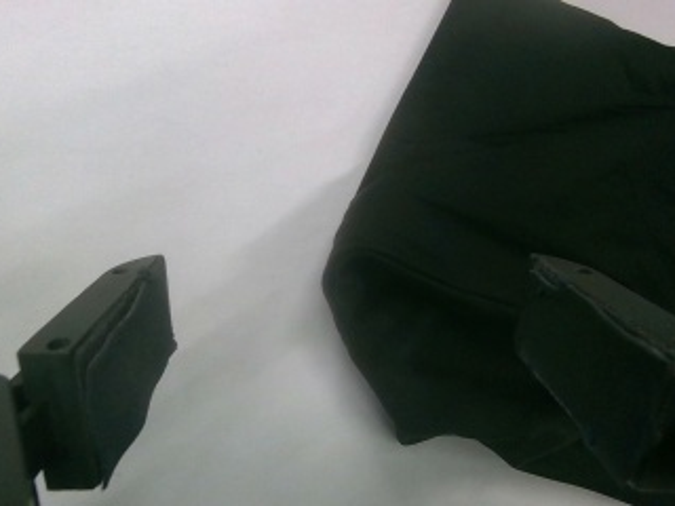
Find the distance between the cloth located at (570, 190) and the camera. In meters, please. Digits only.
0.201

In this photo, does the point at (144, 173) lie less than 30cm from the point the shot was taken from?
yes

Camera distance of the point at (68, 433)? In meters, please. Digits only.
0.062

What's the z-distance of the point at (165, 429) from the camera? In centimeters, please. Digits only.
12.5

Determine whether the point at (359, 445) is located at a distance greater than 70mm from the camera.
yes

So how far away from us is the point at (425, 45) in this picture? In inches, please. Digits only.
8.5

